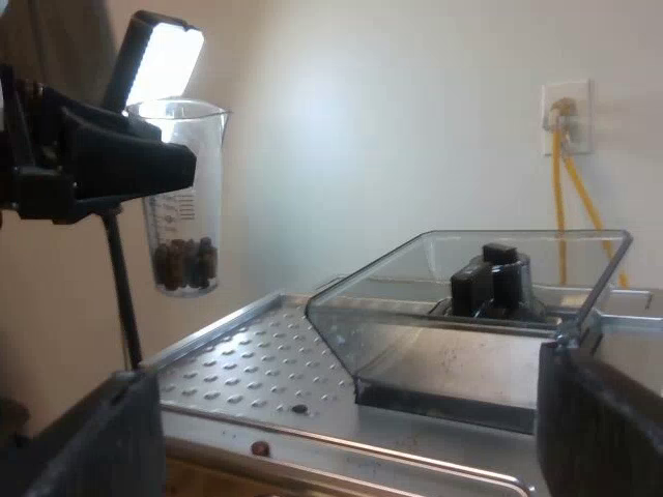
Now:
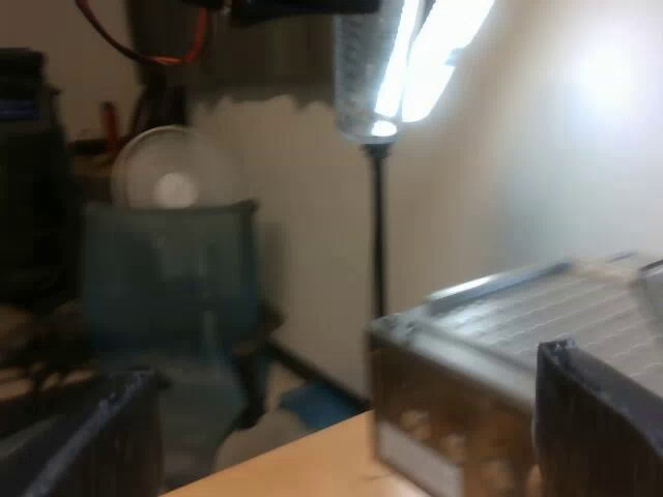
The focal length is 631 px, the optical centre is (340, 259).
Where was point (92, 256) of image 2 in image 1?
out of view
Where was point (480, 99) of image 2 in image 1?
hidden
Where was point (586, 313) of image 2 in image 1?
[296, 342]
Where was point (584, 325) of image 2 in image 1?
[293, 355]
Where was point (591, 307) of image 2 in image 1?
[300, 336]
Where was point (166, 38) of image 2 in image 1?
out of view
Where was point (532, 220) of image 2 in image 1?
[275, 255]
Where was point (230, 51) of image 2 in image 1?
out of view
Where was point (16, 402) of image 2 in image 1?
out of view
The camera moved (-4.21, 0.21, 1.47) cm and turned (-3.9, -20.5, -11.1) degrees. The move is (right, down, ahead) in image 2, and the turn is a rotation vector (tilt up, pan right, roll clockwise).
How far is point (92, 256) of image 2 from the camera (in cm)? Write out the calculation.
Match in image 1: out of view, so can't triangulate
Estimated depth: about 158.8 cm
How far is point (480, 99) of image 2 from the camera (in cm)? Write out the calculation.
Match in image 1: hidden, so can't triangulate
Estimated depth: about 139.3 cm
